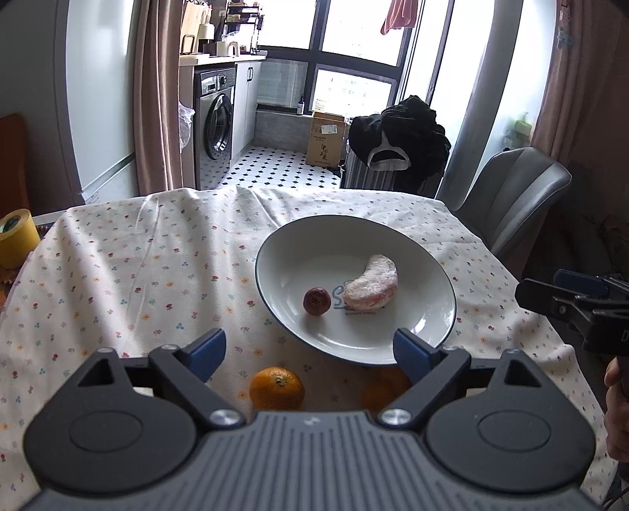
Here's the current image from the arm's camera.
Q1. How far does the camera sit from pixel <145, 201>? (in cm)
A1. 39.5 centimeters

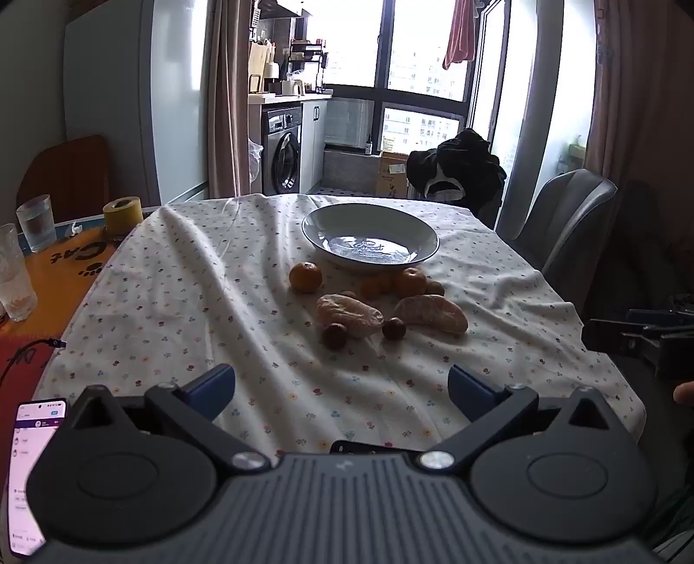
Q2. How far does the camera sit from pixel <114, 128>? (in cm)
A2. 82.2 centimeters

